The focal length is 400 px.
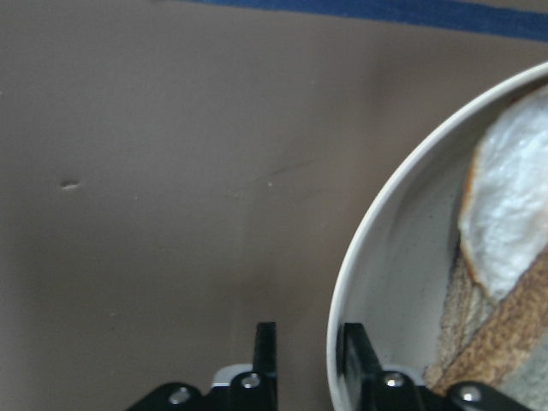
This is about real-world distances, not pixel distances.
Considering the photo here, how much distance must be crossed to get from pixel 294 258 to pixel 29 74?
0.119 m

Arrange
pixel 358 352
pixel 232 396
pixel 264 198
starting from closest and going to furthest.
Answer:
pixel 232 396 < pixel 358 352 < pixel 264 198

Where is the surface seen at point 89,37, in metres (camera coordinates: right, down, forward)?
(-0.066, -0.059, 0.138)

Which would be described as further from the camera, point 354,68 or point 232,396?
point 354,68

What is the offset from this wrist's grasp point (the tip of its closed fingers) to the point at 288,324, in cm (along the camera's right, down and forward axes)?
(-0.7, -0.8, 0.7)

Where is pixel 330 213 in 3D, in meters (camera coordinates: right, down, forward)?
(0.021, 0.004, 0.158)

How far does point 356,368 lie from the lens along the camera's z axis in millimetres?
129

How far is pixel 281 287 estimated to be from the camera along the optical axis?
16.4 centimetres

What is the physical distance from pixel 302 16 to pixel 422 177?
7.3cm

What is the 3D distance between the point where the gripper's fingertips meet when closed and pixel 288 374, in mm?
22

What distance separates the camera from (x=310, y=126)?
0.150 m

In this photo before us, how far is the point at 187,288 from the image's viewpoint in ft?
0.530

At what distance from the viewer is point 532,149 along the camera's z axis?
0.131m

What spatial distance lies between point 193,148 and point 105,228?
4.6 cm

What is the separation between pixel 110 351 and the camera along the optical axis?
0.166 m

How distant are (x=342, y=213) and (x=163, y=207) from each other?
7.0 cm

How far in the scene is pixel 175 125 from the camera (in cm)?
14.7

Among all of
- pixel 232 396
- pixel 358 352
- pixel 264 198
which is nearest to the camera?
pixel 232 396

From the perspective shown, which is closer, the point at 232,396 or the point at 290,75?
the point at 232,396

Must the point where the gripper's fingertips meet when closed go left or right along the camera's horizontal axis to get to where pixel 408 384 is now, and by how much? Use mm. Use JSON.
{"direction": "right", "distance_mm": 25}

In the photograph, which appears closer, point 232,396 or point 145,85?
point 232,396

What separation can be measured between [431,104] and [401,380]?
9.9 cm

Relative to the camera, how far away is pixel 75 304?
0.160 meters

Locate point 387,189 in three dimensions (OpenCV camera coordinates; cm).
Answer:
(4.1, -0.6, 14.8)

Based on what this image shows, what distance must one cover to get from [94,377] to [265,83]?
14.0 cm

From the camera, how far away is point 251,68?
0.144 metres
